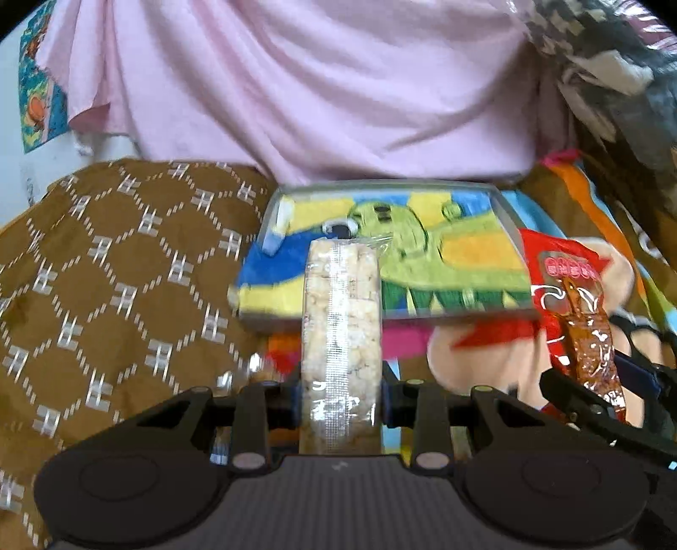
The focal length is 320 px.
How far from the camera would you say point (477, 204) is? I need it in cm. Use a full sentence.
The camera is separated from point (477, 204) by 45.4 centimeters.
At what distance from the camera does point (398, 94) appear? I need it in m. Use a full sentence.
Point (398, 94) appears at a camera distance of 0.419 meters.
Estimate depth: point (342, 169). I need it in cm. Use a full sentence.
The z-distance from the camera to point (342, 169) is 46.4 centimeters.
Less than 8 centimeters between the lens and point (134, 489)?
yes
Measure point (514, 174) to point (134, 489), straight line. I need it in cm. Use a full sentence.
Between point (514, 174) and point (134, 489), the distance is 62.0 centimeters.
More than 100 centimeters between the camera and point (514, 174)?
no
